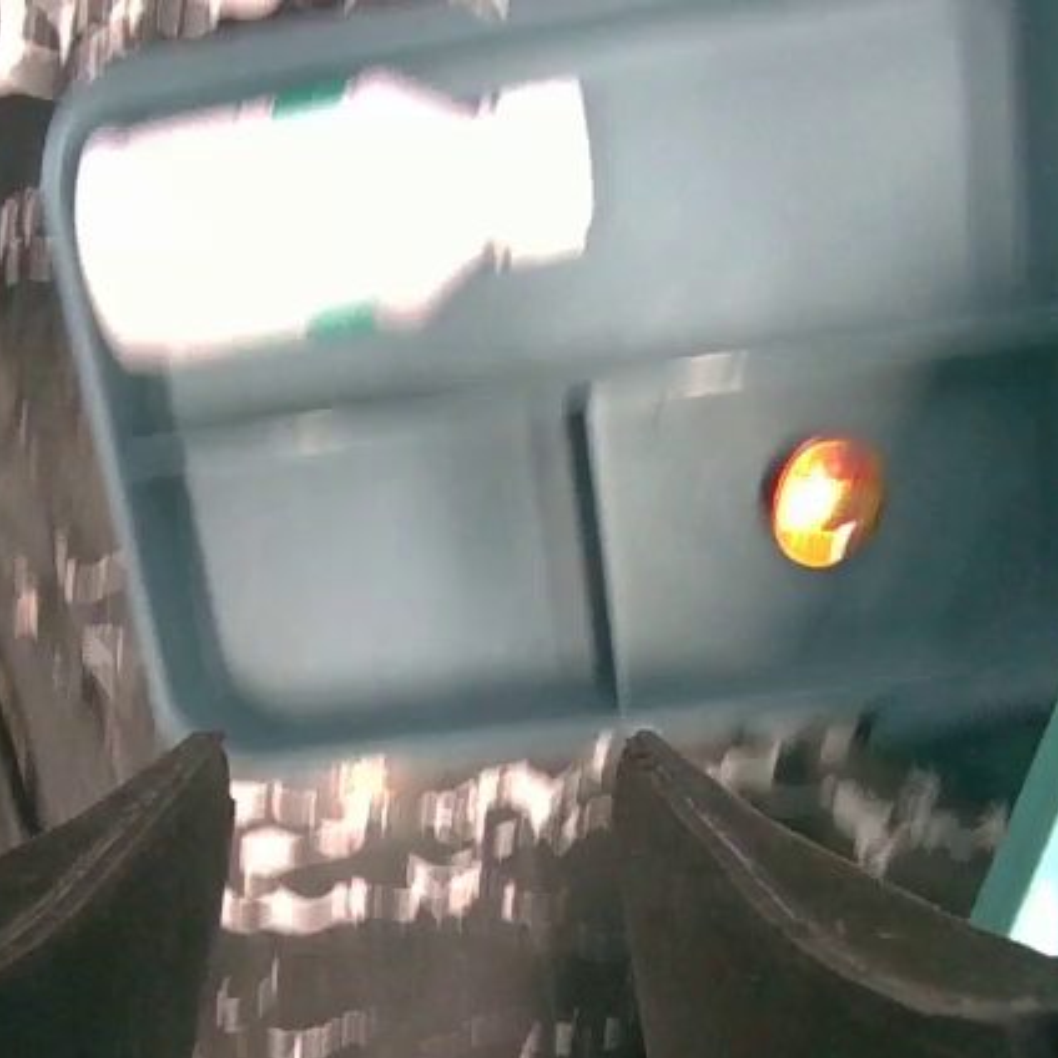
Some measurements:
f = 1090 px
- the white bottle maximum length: 4.1 in.
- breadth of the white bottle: 1.8 in.
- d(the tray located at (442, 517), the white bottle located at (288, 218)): 3.2 in.
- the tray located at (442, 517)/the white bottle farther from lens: The tray.
